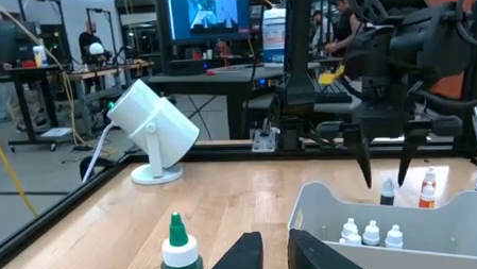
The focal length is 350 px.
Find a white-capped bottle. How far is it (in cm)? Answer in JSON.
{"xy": [393, 237], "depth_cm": 36.4}
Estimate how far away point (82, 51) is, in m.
3.232
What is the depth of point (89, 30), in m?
3.216
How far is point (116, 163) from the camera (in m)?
0.656
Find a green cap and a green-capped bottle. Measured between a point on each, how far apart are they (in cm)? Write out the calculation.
Green cap: pixel (179, 234), depth ≈ 26.0 cm
Green-capped bottle: pixel (184, 264), depth ≈ 26.1 cm
Offset in the image plane ≈ 2.3 cm
Depth offset = 26.1 − 26.0 = 0.1 cm
Total distance = √(offset in the image plane² + depth offset²) = √(2.3² + 0.1²) = 2.3 cm
